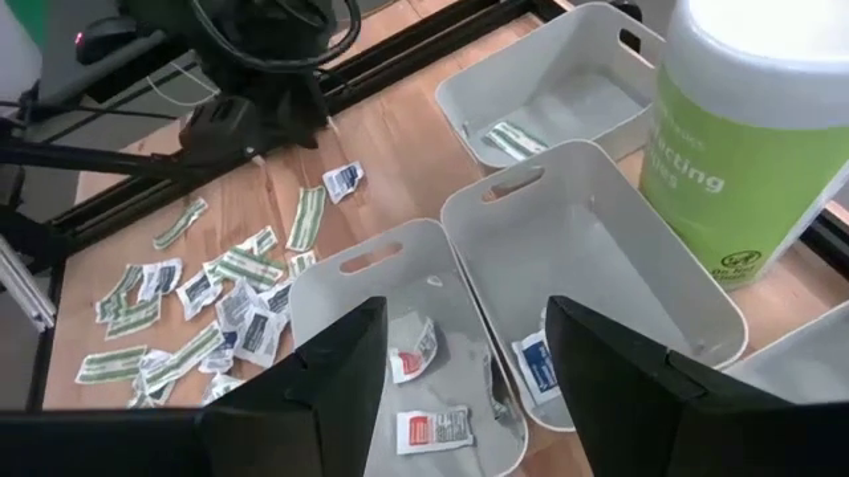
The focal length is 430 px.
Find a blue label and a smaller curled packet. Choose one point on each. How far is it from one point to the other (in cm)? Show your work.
Blue label: pixel (537, 357), depth ~ 32.9 cm
Smaller curled packet: pixel (407, 362), depth ~ 36.9 cm
Gap in the image plane ~ 10.3 cm
Depth gap = 36.9 - 32.9 = 4.0 cm
Distance = sqrt(gap in the image plane**2 + depth gap**2) = sqrt(10.3**2 + 4.0**2) = 11.0 cm
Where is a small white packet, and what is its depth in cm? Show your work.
Position in the image: (431, 431)
Edges: (396, 434), (469, 426)
Apparent size = sqrt((469 - 396)**2 + (434 - 426)**2) = 73 px
Real size ~ 5.9 cm
Distance = focal length * real size / apparent size = 430 * 5.9 / 73 = 34.8 cm
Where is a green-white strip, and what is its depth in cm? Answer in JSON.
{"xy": [311, 199], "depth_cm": 51.0}
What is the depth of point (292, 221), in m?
0.50
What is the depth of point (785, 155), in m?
0.20
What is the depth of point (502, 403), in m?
0.33
